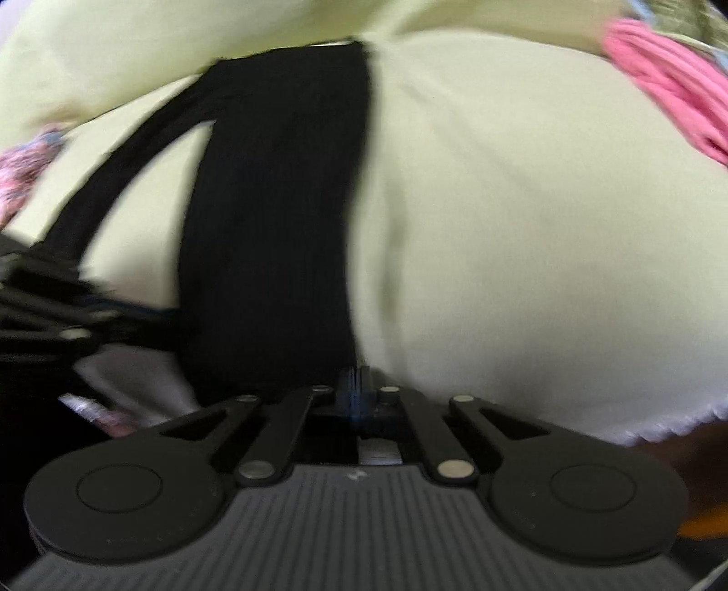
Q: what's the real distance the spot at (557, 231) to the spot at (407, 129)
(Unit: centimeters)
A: 15.5
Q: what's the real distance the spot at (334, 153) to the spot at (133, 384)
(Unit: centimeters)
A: 20.9
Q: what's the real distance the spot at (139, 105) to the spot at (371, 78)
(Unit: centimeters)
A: 49.4
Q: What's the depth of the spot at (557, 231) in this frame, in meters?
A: 0.170
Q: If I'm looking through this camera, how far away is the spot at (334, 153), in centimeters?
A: 22.9
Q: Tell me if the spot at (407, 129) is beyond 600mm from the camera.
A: No
